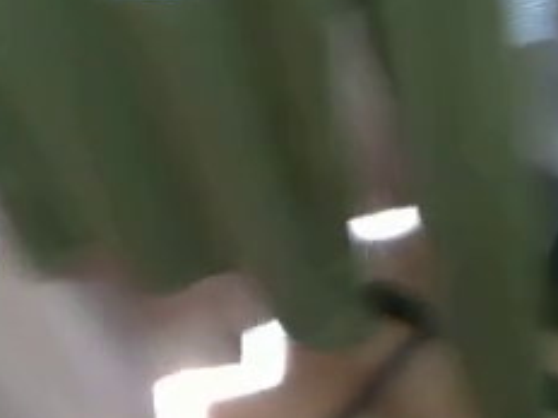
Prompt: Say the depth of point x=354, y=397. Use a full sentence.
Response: Point x=354, y=397 has a depth from the camera of 984 millimetres.

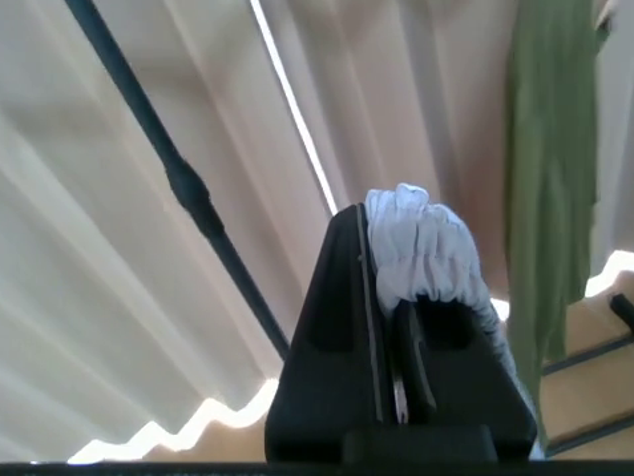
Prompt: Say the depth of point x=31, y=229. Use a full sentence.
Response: Point x=31, y=229 has a depth from the camera of 664 millimetres.

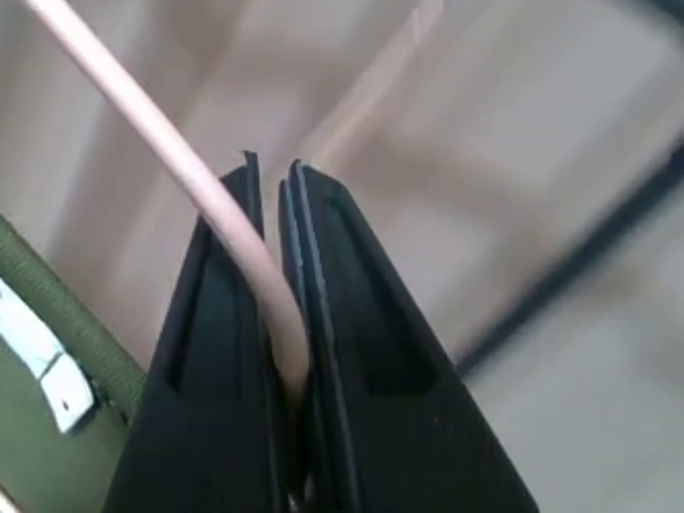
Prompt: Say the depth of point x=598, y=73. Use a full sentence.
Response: Point x=598, y=73 has a depth from the camera of 589 millimetres.

